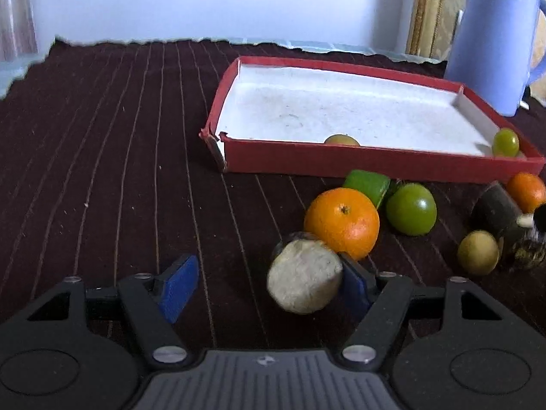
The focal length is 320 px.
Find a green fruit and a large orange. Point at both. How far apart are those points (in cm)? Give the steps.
Green fruit: pixel (410, 209), depth ≈ 18.4 cm
Large orange: pixel (341, 217), depth ≈ 16.5 cm
Offset in the image plane ≈ 5.0 cm
Depth offset = 18.4 − 16.5 = 1.9 cm
Straight-line distance = √(offset in the image plane² + depth offset²) = √(5.0² + 1.9²) = 5.3 cm
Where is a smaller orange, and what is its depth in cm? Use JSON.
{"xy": [525, 187], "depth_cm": 20.7}
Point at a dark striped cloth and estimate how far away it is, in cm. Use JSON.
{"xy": [90, 174], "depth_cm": 22.6}
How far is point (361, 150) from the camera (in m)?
0.220
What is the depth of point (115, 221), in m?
0.190
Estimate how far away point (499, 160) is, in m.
0.226
